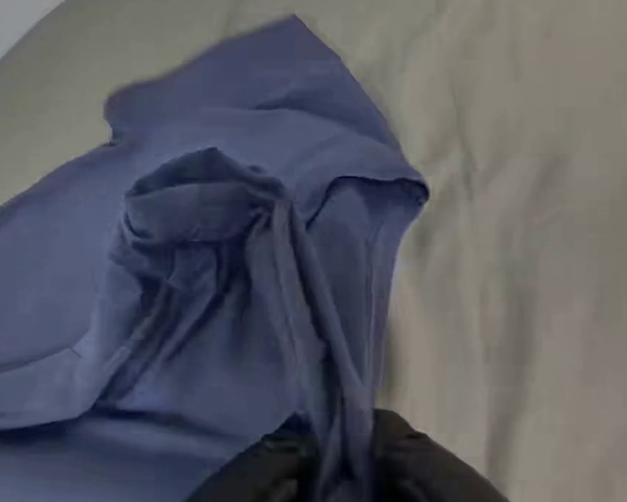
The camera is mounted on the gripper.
<question>What's the camera depth reading for the point at 417,359 (cm)? Number only.</question>
<answer>20.1</answer>
<question>What depth would a depth sensor at the camera report for the point at 418,262 (cm)? Number only.</question>
<answer>22.1</answer>
<question>Between the point at 551,302 and the point at 45,79, which is further from where the shot was taken?</question>
<answer>point at 45,79</answer>
<question>the camera and the point at 480,132 less than 40 cm apart?</question>
<answer>yes</answer>
<question>please estimate depth for the point at 552,173
I need it in cm. Number only.</question>
<answer>21.2</answer>
<question>what is distance of the point at 391,91 to the camera
I need it in cm. Number only.</question>
<answer>27.7</answer>
